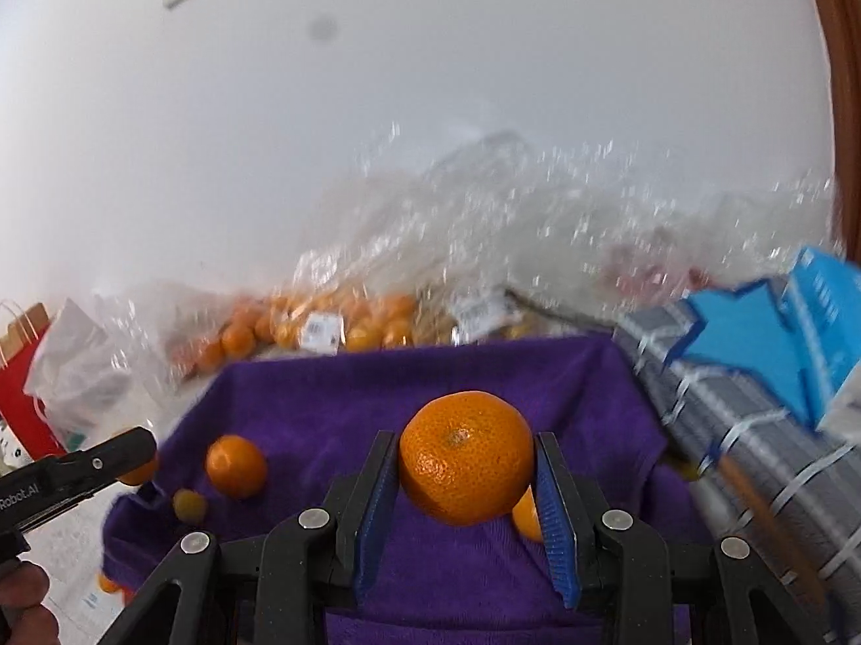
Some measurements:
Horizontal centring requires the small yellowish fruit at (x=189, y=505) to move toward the right.
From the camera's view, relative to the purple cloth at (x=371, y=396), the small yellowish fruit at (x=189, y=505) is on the left.
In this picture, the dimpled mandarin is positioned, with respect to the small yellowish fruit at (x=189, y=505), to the right.
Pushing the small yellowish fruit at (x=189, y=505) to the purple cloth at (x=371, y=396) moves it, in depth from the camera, farther
